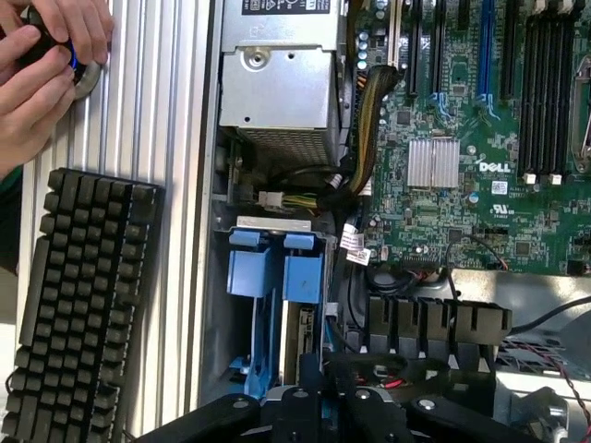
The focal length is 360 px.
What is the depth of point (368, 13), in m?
0.333
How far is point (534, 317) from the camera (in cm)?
32.6
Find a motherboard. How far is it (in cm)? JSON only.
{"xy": [483, 137], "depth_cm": 32.2}
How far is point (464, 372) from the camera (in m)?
0.248
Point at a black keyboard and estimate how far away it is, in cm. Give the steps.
Position in the image: (95, 253)
Edge pixels: (26, 301), (138, 322)
Apparent span = sqrt((138 - 26)^2 + (322 - 301)^2) = 114 px
Physical span: about 12.1 cm
Depth = focal length * physical span / apparent span = 360 * 12.1 / 114 = 38.2 cm
